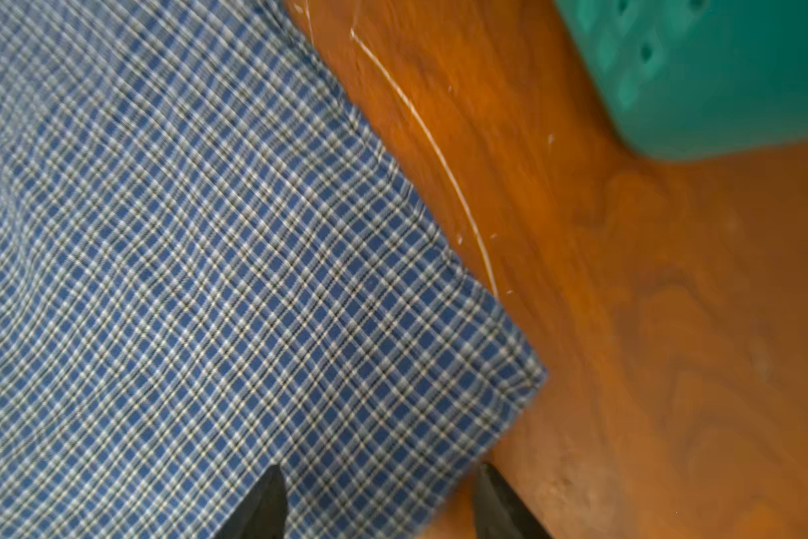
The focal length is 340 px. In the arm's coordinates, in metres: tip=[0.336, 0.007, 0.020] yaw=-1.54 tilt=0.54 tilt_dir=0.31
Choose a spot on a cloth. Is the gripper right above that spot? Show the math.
Cloth: at (204, 304)
Going straight down, the gripper lands at: (385, 474)
Error right in the picture ≈ -0.059 m
Error up in the picture ≈ 0.048 m
Picture right, in the arm's axes = (cos(yaw), sin(yaw)) = (cos(-1.54), sin(-1.54)) = (0.031, -1.000)
Picture up, in the arm's axes = (-sin(yaw), cos(yaw)) = (1.000, 0.031)
Move = error right * picture right + error up * picture up = -0.059 * (0.031, -1.000) + 0.048 * (1.000, 0.031) = (0.046, 0.060) m
New position = tip + move = (0.336, 0.007) + (0.046, 0.060) = (0.382, 0.067) m
Length of the move = sqrt(0.046^2 + 0.060^2) = 0.076 m
Lined up (within 0.02 m)? 0.076 >= 0.02, so no
